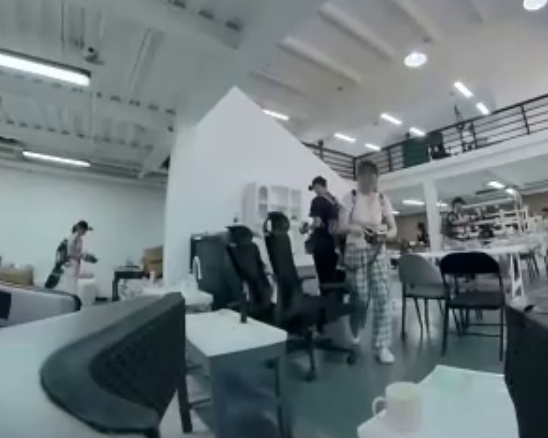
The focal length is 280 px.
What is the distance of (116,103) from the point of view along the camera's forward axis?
315.5 centimetres

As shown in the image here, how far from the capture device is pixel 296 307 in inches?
75.08

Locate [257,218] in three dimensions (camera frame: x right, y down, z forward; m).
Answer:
(-0.247, -0.010, 4.217)

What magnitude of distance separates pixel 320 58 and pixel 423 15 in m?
2.79

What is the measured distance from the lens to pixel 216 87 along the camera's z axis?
245.2 centimetres

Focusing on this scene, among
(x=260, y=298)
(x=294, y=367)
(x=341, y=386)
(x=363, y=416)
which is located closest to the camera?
(x=363, y=416)

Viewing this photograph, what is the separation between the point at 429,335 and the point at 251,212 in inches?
111.88

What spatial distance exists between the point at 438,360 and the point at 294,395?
1.03m

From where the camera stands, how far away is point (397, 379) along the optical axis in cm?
165.4

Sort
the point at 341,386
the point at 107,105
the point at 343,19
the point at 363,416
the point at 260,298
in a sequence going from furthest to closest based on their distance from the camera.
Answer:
the point at 343,19 > the point at 107,105 > the point at 260,298 > the point at 341,386 > the point at 363,416

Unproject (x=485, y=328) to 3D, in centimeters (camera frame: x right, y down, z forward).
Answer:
(179.3, 106.7, 205.4)

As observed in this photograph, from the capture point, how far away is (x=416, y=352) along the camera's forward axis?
6.505 feet

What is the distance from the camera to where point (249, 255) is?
2425 mm

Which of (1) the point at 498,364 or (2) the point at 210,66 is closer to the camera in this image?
(1) the point at 498,364

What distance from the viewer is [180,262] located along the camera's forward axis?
3.17 meters

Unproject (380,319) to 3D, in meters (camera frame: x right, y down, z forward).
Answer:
(0.776, 0.787, 2.043)

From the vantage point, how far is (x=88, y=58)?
5.865ft

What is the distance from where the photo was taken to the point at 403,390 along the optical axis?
566mm

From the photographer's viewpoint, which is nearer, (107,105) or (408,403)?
(408,403)

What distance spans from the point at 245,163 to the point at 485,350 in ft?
12.27

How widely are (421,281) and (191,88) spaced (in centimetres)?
280.9

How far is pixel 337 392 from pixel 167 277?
6.919 feet

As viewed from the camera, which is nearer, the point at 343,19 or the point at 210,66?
the point at 210,66
